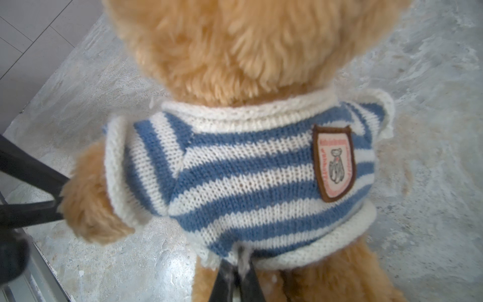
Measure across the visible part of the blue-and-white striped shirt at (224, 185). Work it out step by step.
Real size ≈ 12.7 cm
Edge pixels: (108, 194), (374, 174)
Apparent size = √((374 - 108)² + (194 - 174)²) = 267 px
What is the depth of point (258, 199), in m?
0.07
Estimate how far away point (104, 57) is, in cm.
38.4
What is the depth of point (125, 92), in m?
0.31
